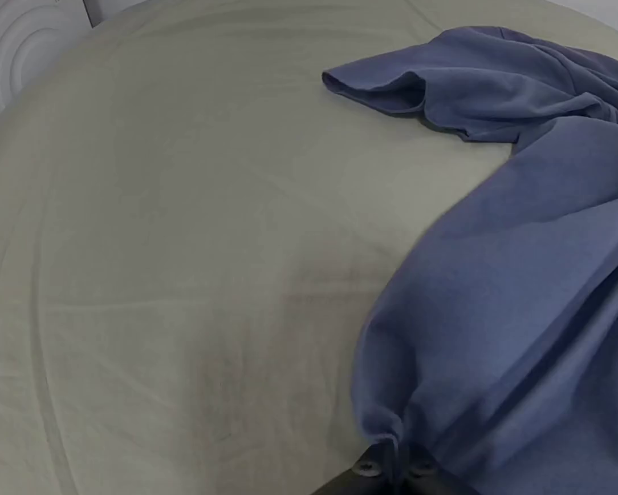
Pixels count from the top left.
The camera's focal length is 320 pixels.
Input: Work out which of pixel (146, 192) and pixel (336, 248) is closer to the camera.
Output: Pixel (336, 248)
Input: Need depth of pixel (318, 266) from the camera. Give it in centimetres.
Output: 14.3 centimetres
Input: Camera-to-pixel (163, 286) range? Give it in centimetres.
Output: 15.1 centimetres
Input: What is the distance between the camera and pixel (297, 281)? Give it in centimetres.
Output: 14.1 centimetres
Input: What distance separates pixel (163, 358) from the camera? Give it in centimetres.
Output: 13.3 centimetres
